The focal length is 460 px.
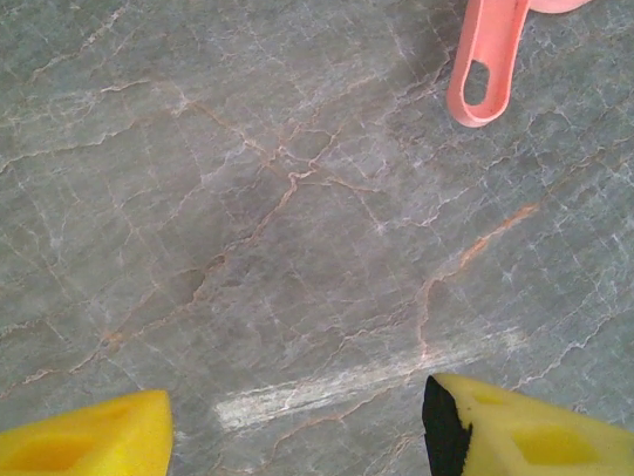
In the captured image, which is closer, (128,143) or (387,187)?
(128,143)

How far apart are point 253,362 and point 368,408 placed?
6.9cm

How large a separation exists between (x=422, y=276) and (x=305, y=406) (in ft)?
0.311

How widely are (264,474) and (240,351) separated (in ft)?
0.231

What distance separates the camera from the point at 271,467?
0.823ft

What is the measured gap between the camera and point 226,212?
23.5 centimetres

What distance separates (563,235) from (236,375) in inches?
7.78

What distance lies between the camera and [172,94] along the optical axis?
225mm

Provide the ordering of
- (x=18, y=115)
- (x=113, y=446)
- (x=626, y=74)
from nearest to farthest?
(x=113, y=446) < (x=18, y=115) < (x=626, y=74)

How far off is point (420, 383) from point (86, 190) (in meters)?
0.205

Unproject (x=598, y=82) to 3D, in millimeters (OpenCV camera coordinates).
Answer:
(156, -86, 261)

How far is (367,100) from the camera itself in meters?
0.241

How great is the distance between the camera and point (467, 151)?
0.253 metres

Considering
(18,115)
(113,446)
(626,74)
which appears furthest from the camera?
(626,74)

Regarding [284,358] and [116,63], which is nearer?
[116,63]

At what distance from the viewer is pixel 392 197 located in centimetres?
24.8

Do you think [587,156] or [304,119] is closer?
[304,119]

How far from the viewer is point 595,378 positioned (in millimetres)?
278

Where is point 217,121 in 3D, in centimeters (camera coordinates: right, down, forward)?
(-5.0, -5.9, 23.0)

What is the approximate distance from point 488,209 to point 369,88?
92 mm

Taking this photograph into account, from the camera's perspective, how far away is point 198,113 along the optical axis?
22.8 centimetres

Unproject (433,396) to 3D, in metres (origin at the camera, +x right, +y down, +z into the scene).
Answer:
(0.021, 0.029, 0.087)

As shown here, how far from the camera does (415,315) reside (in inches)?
10.10
